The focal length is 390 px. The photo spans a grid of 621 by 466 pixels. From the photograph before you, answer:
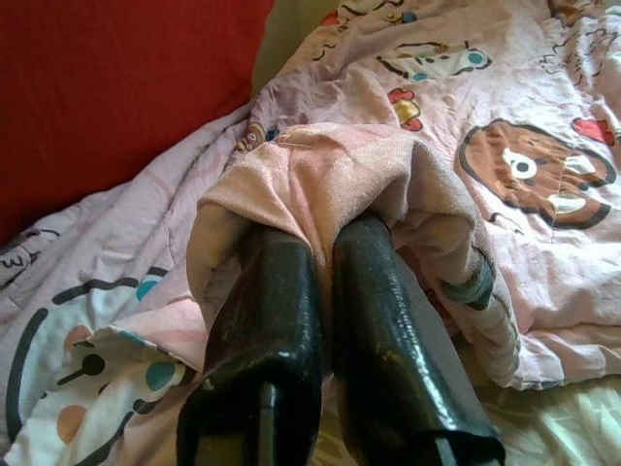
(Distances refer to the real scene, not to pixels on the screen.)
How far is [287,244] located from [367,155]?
3.6cm

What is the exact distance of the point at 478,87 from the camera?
72.0 cm

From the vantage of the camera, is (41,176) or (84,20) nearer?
(84,20)

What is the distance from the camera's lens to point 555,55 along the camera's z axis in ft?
2.535

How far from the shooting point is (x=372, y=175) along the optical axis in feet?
0.288

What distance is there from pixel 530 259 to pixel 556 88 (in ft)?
1.587

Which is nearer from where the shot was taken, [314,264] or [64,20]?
[314,264]

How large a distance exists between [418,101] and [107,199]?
1.756 feet

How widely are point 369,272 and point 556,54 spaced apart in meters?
0.934

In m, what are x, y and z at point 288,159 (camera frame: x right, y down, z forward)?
(-0.004, -0.016, 0.092)

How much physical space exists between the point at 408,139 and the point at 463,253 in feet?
0.130

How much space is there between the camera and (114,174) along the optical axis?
0.519 meters

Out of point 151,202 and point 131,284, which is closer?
point 131,284

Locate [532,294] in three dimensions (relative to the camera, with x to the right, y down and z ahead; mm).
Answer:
(216, 64, 370)

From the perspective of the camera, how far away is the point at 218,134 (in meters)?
0.632

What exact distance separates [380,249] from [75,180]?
501 millimetres

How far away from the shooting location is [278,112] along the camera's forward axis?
0.676 meters

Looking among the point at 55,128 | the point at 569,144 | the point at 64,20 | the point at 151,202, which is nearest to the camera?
the point at 64,20

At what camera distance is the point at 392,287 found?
62mm

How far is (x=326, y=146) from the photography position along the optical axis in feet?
0.323

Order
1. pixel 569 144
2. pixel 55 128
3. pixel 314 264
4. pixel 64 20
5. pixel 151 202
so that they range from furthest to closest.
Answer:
1. pixel 569 144
2. pixel 151 202
3. pixel 55 128
4. pixel 64 20
5. pixel 314 264

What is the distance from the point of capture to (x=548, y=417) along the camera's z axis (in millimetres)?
343

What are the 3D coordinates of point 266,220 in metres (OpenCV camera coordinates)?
(-0.008, -0.001, 0.077)
